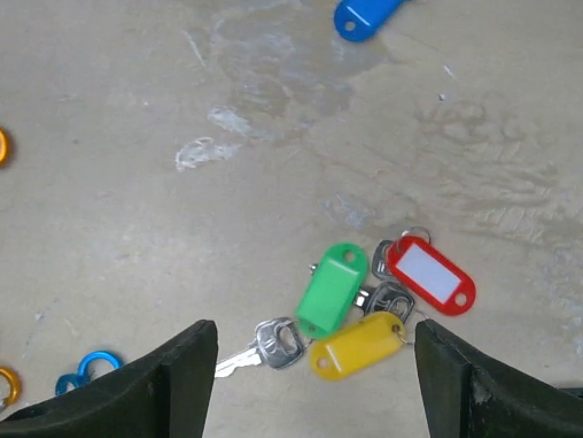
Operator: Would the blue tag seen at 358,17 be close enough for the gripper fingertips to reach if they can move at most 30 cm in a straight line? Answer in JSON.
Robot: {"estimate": true}
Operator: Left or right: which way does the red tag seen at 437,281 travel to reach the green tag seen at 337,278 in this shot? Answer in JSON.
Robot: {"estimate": "left"}
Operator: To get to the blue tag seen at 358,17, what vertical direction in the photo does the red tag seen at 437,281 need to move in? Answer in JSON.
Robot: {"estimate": "up"}
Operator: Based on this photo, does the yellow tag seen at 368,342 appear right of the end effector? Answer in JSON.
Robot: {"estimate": true}
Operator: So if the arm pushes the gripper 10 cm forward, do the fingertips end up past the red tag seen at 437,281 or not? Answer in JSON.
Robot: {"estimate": true}
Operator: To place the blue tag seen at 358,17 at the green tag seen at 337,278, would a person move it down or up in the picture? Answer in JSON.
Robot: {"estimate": "down"}
